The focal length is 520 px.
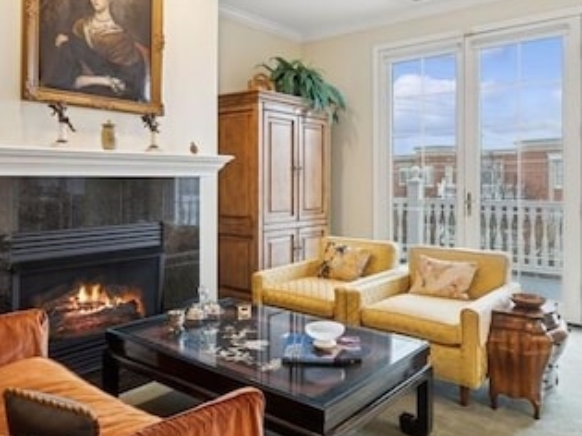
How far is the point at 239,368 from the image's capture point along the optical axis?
2.26m

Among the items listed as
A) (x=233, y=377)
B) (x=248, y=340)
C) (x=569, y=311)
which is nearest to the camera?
(x=233, y=377)

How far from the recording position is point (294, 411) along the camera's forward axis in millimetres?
1965

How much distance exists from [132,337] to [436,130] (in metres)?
3.57

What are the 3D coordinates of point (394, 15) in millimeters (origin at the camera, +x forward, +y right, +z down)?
(5184, 1079, -2098)

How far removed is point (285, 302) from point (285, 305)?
0.04 metres

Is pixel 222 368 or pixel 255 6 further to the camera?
pixel 255 6

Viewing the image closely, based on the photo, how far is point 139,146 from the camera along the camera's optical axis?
3.69m

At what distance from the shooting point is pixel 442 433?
103 inches

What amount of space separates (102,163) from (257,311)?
1.34 metres

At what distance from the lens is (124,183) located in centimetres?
356

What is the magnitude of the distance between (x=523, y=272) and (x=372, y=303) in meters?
1.98

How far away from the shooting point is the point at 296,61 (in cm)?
561

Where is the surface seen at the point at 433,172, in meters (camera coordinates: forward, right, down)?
(5.11, 1.43, -0.46)

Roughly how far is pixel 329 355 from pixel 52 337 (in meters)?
1.89

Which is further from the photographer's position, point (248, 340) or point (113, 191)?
point (113, 191)

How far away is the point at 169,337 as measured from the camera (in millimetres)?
2647

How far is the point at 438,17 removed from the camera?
4.92 m

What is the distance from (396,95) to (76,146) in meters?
3.29

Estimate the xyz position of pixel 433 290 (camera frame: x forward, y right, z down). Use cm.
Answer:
(353, 97, 49)

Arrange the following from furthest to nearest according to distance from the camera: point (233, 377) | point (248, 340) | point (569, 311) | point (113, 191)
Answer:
point (569, 311)
point (113, 191)
point (248, 340)
point (233, 377)

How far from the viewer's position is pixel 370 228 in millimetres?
5574

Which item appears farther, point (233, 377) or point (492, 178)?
point (492, 178)
